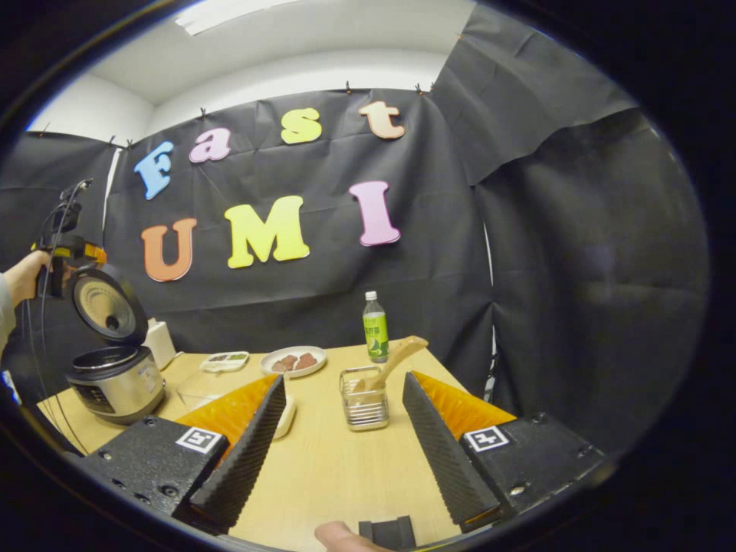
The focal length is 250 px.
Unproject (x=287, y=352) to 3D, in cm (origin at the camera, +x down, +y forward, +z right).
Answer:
(27.6, 71.4, -25.2)

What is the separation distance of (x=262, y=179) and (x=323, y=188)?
0.275 m

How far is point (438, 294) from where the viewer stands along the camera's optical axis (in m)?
0.944

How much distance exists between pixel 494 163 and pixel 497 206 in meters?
0.188

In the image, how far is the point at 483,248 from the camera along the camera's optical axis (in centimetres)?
92.9

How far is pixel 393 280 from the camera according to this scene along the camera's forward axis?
0.953 metres

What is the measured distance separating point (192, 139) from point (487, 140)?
1.340 m

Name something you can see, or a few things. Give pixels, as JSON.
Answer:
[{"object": "ceiling lamp", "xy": [233, 11]}]

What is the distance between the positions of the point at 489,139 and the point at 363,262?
75.1cm

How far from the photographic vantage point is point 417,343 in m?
0.310

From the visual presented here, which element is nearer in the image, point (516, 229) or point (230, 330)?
point (516, 229)

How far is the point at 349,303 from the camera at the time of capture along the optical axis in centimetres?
95.1

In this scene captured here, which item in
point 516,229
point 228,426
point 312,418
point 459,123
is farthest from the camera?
point 459,123

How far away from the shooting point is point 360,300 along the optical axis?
0.954 meters

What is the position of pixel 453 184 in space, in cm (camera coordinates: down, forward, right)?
(-43.7, 93.4, 37.2)

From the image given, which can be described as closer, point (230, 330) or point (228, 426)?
point (228, 426)

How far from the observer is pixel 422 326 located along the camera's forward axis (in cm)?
95.0

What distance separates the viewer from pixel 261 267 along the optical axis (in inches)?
35.89
